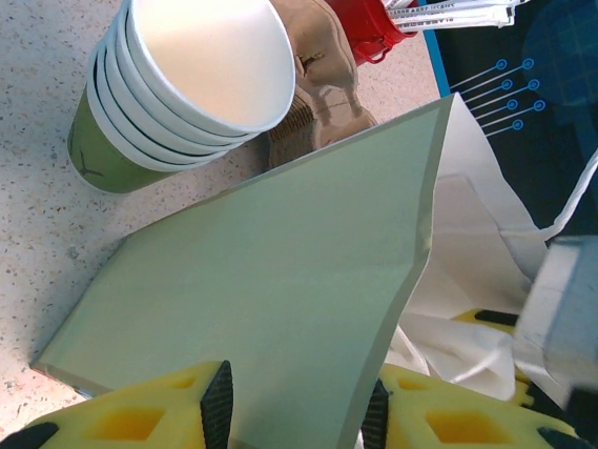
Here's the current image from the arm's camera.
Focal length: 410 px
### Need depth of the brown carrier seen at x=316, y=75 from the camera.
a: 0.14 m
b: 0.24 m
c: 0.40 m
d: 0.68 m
c: 0.40 m

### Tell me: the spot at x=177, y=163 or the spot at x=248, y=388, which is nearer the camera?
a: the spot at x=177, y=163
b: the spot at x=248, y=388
b: the spot at x=248, y=388

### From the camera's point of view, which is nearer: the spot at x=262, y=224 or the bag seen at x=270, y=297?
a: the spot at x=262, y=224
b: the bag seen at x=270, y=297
b: the bag seen at x=270, y=297

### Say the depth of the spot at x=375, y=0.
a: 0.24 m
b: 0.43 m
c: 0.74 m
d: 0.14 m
b: 0.43 m

